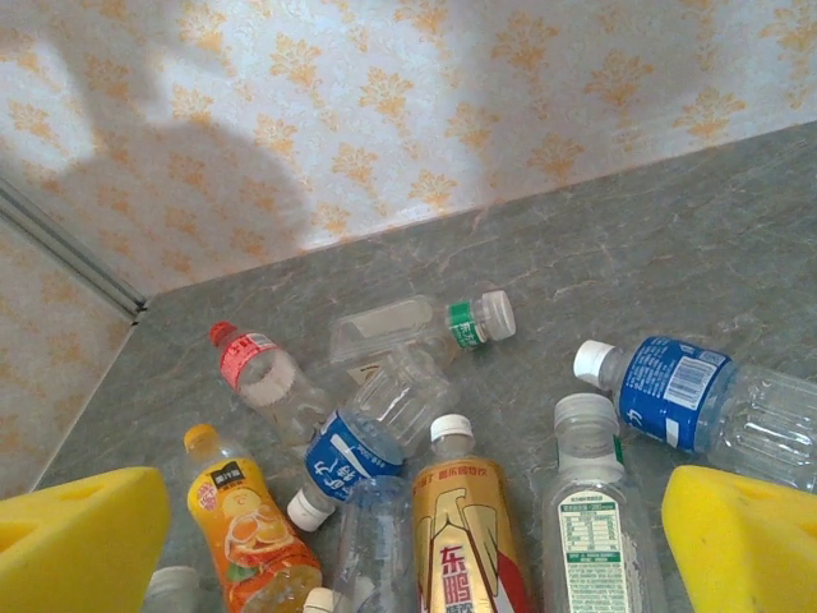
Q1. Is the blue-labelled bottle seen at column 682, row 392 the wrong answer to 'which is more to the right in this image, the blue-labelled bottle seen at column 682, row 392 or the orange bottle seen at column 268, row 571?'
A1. no

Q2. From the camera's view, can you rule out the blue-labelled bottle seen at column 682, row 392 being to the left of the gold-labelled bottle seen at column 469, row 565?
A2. yes

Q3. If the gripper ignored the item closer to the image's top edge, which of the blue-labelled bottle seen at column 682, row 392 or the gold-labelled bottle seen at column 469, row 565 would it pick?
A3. the gold-labelled bottle

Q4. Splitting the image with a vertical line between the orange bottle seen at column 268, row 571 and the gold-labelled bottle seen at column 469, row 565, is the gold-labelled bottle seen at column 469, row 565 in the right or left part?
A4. right

